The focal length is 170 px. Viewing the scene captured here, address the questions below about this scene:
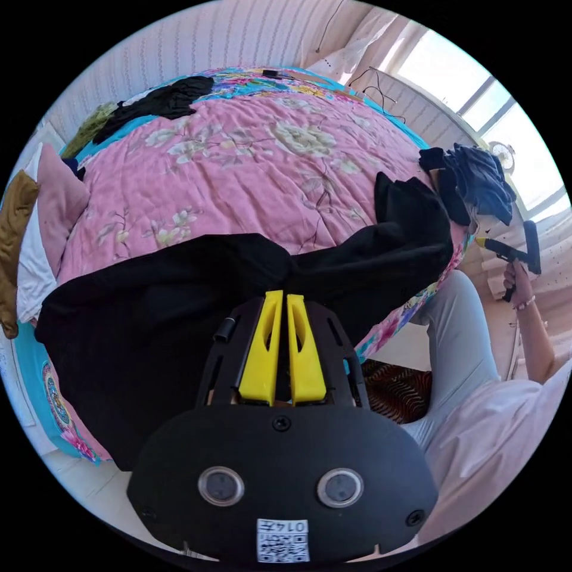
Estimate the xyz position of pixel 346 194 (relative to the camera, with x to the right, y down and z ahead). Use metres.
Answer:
(0.122, -0.201, 0.302)

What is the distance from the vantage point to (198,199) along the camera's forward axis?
237mm

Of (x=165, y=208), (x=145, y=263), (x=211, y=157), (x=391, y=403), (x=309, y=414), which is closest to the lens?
(x=309, y=414)

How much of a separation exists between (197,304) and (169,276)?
5.6 centimetres

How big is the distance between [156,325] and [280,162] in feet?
1.24

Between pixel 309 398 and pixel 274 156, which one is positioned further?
pixel 274 156

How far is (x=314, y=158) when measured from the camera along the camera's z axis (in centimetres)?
31.2

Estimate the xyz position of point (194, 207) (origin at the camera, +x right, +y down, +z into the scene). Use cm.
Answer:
(-15.4, -13.9, 23.1)

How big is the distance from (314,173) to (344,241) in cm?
16.9

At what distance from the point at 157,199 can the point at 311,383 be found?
1.158 feet

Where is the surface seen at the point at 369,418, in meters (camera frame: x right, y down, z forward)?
(0.029, 0.045, 0.046)

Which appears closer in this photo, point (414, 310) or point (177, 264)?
point (177, 264)

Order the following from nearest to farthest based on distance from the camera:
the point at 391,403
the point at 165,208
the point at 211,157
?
the point at 165,208
the point at 211,157
the point at 391,403

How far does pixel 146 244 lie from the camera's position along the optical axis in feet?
0.65

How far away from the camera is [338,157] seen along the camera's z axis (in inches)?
12.81

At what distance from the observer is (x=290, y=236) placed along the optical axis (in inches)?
9.94

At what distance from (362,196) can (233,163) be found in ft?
0.92

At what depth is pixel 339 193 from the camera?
0.30 m

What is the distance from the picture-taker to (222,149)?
0.909 feet

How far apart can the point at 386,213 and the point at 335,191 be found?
0.391ft

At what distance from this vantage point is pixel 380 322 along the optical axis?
261mm

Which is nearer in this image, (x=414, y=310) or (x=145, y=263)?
(x=145, y=263)

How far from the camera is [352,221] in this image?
28.8cm
